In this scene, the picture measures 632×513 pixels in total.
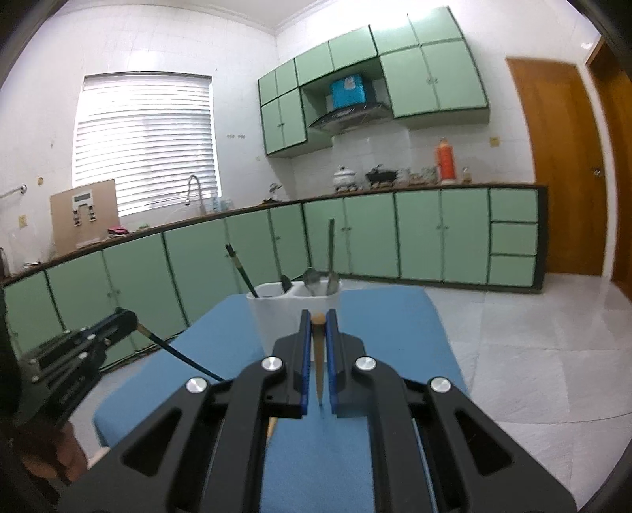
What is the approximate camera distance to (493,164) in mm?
1615

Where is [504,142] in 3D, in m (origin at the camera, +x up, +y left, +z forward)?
(1.016, -1.625, 1.478)

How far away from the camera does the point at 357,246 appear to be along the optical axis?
2.12m

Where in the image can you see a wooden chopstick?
(318, 355)

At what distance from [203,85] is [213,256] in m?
1.90

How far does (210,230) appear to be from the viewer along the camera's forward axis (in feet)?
5.25

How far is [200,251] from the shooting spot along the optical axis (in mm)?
1550

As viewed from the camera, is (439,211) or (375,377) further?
(439,211)

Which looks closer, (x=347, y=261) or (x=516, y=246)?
(x=516, y=246)

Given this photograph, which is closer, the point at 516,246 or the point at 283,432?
the point at 283,432

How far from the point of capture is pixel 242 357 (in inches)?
16.16

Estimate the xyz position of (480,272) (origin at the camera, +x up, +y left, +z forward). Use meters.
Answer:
(-0.105, -1.183, 1.499)

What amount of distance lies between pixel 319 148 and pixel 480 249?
2.04 metres

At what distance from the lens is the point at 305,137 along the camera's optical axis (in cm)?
223.8

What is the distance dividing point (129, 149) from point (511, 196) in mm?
2969

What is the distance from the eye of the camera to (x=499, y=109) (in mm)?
1391

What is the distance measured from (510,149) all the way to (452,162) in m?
0.74

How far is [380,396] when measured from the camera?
0.06 meters
